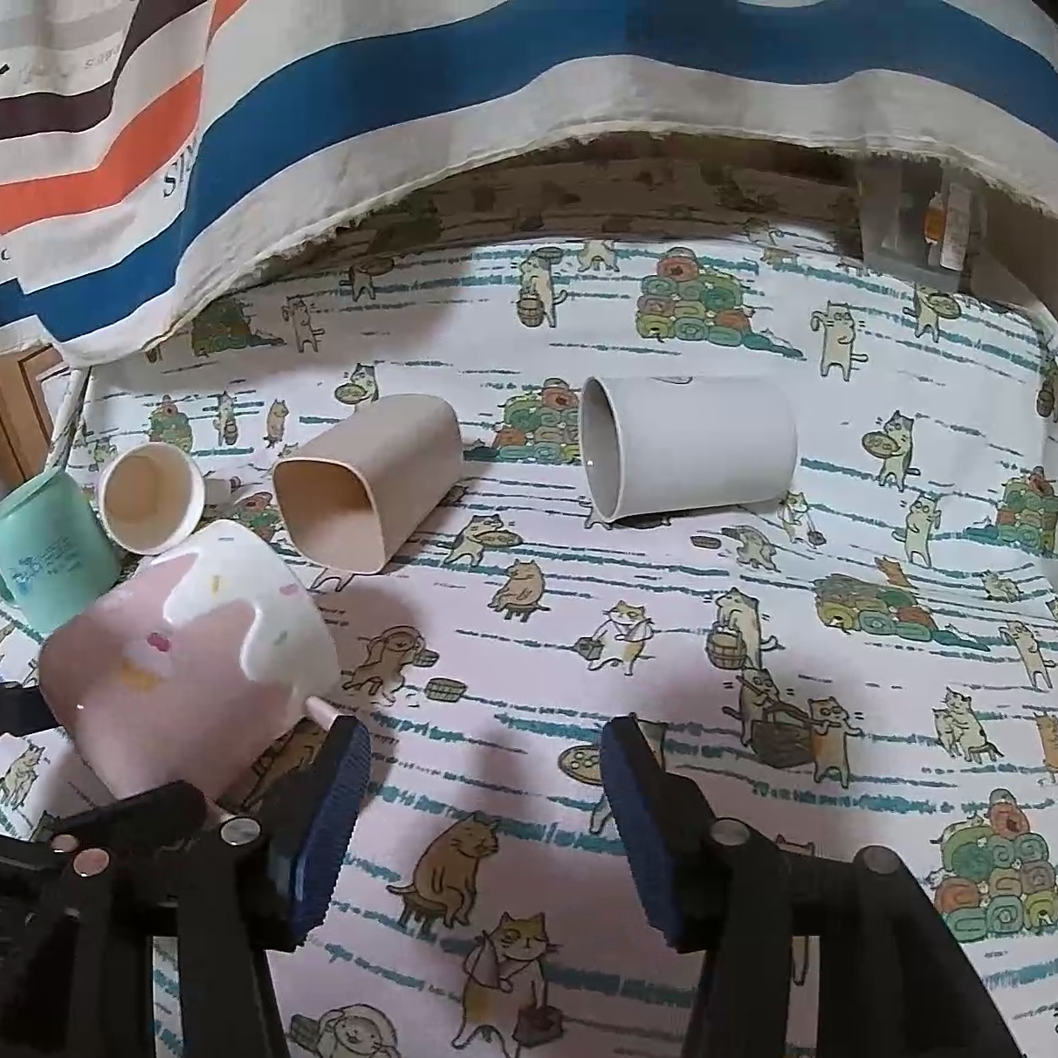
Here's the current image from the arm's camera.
Could you tell me how long the beige cup at (347, 530) is in the real world, in centimetres?
11.7

Which is the more distant of the white paper cup at (702, 443) and the beige cup at (347, 530)?
beige cup

I'm wondering how far the pink mug at (178, 676) is from the mint mug at (51, 553). Use centimetres.
22.6

So which is further, the mint mug at (51, 553) or the pink mug at (178, 676)?
mint mug

